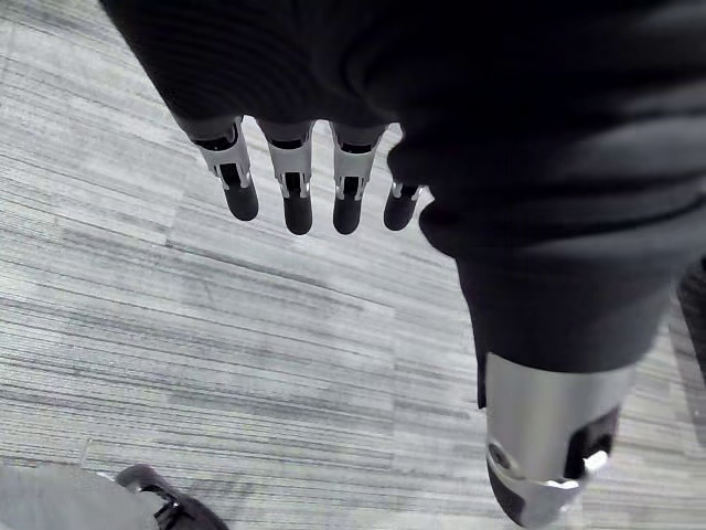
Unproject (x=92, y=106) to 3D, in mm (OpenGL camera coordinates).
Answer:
(-488, 304, -599)

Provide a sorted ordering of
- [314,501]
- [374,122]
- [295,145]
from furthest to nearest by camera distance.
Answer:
1. [314,501]
2. [295,145]
3. [374,122]

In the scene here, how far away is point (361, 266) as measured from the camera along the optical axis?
2.367 feet

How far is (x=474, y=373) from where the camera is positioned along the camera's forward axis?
0.739 meters

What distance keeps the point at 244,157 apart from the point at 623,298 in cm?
13.1

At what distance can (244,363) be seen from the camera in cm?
54.8

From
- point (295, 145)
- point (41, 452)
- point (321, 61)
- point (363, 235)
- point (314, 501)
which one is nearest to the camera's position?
point (321, 61)

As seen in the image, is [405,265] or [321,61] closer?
[321,61]

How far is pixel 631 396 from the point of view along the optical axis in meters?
0.942

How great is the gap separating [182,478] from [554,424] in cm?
53.6

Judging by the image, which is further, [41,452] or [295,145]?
[41,452]

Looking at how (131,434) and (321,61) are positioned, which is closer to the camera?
(321,61)

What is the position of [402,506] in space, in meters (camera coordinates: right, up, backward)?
(0.066, -0.388, -0.564)

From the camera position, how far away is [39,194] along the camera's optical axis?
1.679ft

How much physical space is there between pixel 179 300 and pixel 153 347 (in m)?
0.079

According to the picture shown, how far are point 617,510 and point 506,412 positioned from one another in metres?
1.006

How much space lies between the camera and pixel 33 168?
52.2cm

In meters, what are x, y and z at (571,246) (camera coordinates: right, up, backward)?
(0.035, 0.005, -0.055)

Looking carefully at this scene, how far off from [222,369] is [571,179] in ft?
1.865

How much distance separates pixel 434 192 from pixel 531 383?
0.158ft

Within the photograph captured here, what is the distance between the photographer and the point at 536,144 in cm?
4.9

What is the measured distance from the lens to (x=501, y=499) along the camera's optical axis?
0.105 m

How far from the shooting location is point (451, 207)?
0.198 ft
